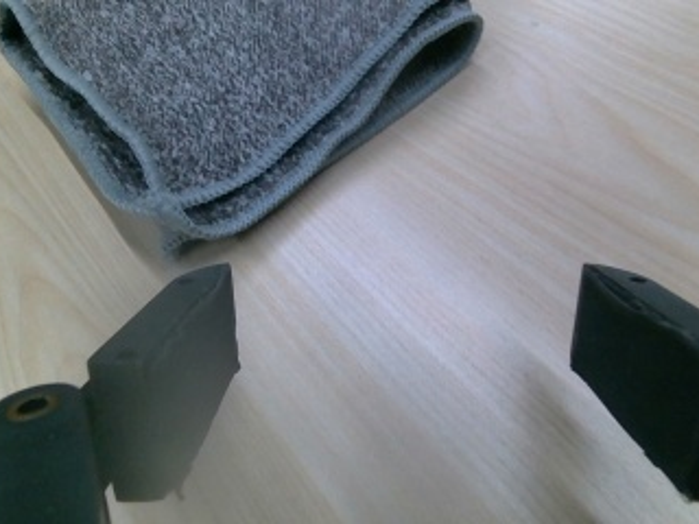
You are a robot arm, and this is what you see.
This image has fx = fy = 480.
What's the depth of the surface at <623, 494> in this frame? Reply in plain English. It's roughly 11 cm from the lens.
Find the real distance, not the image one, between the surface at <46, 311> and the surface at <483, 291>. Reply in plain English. roughly 14 cm
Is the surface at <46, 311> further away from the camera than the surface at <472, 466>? Yes
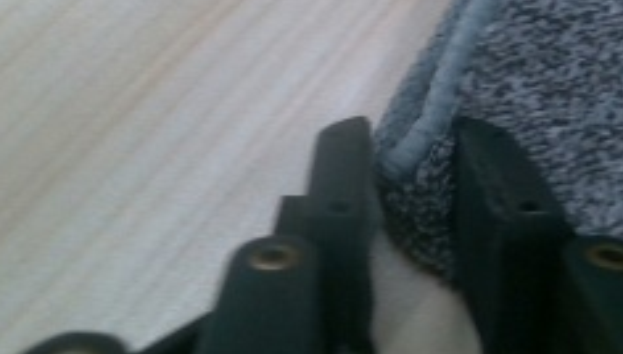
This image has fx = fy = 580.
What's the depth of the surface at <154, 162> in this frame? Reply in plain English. It's roughly 12 cm from the lens.
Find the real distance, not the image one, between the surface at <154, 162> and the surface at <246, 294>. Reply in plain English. roughly 6 cm
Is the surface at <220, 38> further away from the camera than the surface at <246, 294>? Yes
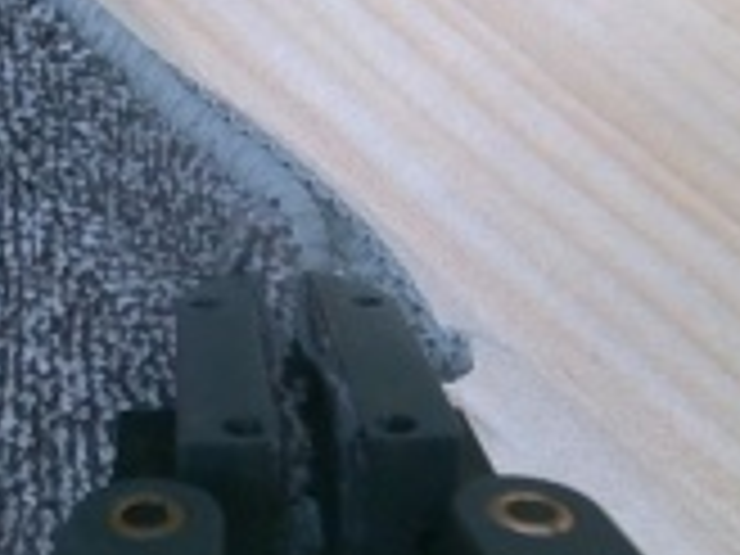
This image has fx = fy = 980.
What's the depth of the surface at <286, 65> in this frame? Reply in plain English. It's roughly 14 cm from the lens.
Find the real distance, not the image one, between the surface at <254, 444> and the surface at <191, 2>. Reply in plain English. roughly 9 cm
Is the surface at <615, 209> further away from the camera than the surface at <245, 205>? Yes
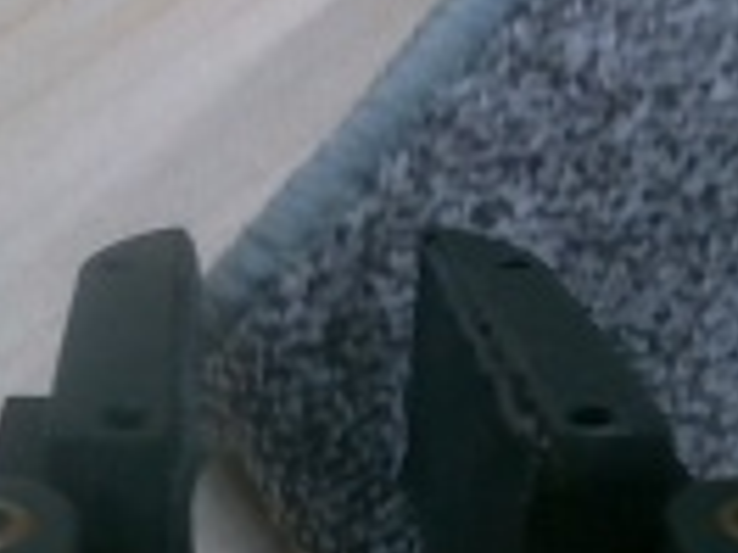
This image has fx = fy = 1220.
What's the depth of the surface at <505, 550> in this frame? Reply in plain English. It's roughly 8 cm from the lens.
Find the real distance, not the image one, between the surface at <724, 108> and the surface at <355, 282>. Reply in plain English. roughly 5 cm
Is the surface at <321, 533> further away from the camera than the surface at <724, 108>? No
